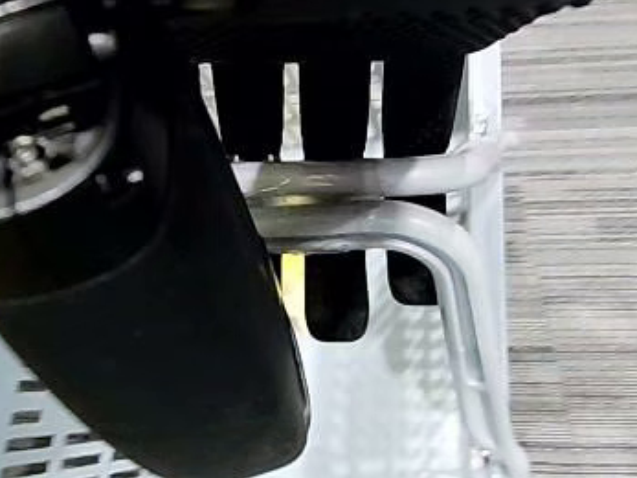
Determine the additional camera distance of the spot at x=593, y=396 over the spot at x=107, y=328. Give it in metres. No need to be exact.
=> 0.52
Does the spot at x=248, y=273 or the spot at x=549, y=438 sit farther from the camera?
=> spot at x=549, y=438
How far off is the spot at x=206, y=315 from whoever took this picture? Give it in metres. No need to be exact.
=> 0.07
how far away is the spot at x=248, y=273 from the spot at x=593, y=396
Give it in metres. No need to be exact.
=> 0.61
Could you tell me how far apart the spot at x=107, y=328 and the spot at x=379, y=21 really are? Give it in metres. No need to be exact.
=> 0.05
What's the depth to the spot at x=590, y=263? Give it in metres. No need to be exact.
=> 0.63
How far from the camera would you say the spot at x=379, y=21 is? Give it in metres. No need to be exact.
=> 0.06
